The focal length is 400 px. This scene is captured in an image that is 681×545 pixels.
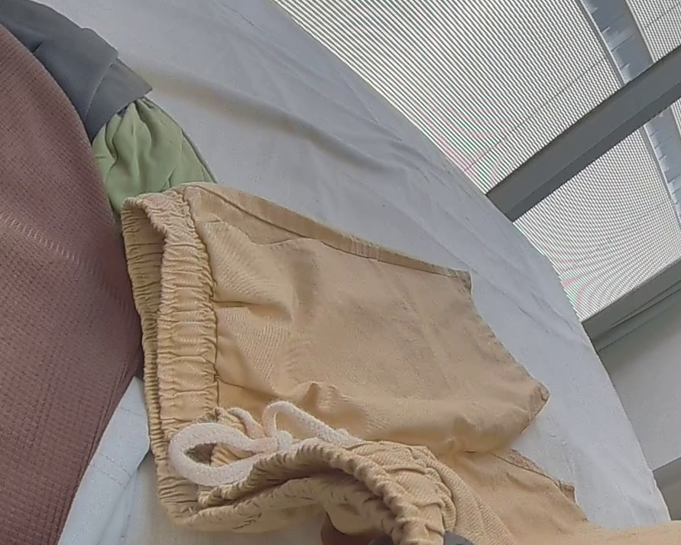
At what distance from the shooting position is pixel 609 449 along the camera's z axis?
24.90 inches

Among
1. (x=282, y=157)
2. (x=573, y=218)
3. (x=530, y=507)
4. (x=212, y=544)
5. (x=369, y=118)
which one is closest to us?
(x=212, y=544)

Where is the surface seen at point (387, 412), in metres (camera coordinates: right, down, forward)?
(0.029, 0.090, 0.244)

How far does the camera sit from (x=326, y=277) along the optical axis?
1.038 ft

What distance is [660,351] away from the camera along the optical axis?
161.6cm

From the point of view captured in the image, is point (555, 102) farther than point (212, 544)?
Yes

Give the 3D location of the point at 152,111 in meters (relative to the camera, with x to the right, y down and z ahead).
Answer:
(-0.131, -0.112, 0.262)

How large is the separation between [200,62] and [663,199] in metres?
1.860

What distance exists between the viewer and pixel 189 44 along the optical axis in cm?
44.7

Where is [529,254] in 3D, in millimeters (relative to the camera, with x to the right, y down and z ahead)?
(652, -75, 1286)

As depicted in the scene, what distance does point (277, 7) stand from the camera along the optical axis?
90.0 cm

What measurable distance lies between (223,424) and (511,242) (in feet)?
3.796

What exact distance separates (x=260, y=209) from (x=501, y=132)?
1291 millimetres

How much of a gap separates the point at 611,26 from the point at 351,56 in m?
0.879

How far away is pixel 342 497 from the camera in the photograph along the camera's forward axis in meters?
0.089

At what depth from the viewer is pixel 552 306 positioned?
1.033m

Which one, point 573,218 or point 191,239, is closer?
point 191,239

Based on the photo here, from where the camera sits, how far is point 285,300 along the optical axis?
0.244 meters

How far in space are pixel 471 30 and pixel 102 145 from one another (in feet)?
3.943

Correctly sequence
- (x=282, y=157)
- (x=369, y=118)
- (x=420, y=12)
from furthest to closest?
(x=420, y=12) > (x=369, y=118) > (x=282, y=157)

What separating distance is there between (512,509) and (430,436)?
0.143 metres

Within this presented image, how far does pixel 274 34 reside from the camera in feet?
2.388

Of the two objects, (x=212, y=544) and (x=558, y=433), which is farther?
(x=558, y=433)
